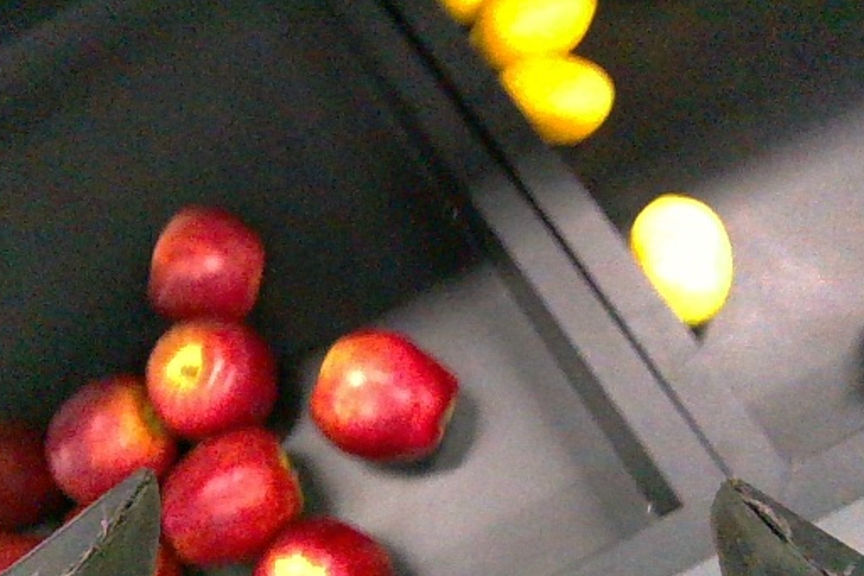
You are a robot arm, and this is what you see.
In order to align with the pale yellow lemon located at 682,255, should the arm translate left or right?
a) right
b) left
a) right
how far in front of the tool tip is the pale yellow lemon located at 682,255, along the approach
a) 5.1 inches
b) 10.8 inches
b) 10.8 inches
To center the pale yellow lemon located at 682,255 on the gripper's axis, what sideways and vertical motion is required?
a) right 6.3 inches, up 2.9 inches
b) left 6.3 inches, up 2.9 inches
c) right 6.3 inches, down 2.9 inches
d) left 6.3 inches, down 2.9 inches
c) right 6.3 inches, down 2.9 inches
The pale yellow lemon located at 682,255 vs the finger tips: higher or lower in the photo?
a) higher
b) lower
a) higher
